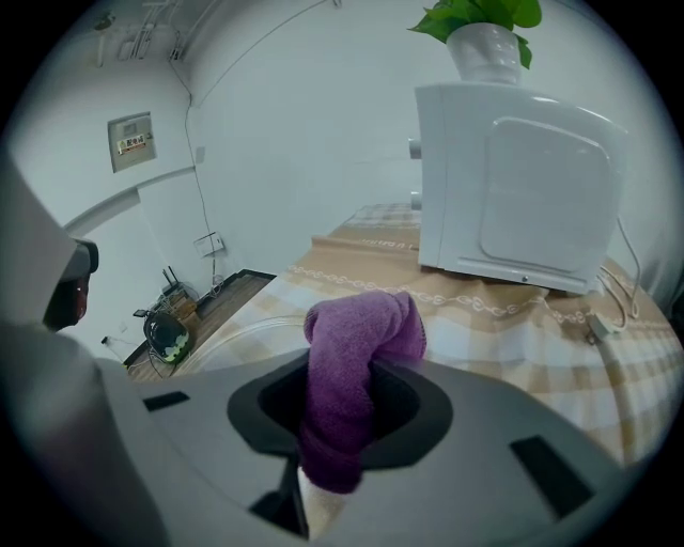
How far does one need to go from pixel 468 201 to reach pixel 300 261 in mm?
314

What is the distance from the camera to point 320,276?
286 mm

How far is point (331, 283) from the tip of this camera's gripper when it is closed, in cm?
15.8

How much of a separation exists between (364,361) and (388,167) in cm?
91.5

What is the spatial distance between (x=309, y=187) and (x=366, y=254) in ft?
2.921

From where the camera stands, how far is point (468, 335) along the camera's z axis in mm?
135

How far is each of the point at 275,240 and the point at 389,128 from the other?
1225mm

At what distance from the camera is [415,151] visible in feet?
0.569

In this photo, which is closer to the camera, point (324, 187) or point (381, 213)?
point (381, 213)

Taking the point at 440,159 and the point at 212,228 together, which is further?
the point at 212,228

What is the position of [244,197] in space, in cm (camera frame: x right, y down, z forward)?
(-88.6, -67.8, 127.5)

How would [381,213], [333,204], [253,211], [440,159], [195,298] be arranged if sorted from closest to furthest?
[440,159]
[381,213]
[333,204]
[253,211]
[195,298]

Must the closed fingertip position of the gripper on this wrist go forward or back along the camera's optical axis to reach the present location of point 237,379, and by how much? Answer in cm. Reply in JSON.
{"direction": "back", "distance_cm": 5.0}

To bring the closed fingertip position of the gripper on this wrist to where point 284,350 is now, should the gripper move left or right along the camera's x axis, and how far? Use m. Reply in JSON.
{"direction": "left", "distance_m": 0.054}

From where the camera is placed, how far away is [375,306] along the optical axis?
0.098 m

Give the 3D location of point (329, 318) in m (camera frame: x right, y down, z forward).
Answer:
(-0.006, 0.027, 0.089)

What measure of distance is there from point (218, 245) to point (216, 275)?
36.5 centimetres

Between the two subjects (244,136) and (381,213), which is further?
(244,136)

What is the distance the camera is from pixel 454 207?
164 mm

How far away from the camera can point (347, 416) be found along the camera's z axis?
0.063 metres

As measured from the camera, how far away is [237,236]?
1618mm

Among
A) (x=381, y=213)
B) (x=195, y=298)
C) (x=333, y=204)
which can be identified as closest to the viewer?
(x=381, y=213)

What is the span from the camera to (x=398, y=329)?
10.1cm

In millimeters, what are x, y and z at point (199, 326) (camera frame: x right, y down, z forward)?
(-1406, 551, 1252)

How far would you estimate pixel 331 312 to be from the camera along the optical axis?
0.093m

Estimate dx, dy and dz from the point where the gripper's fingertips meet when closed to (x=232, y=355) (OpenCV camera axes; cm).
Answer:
(-12.3, 4.8, 5.2)

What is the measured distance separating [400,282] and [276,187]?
122.4 cm
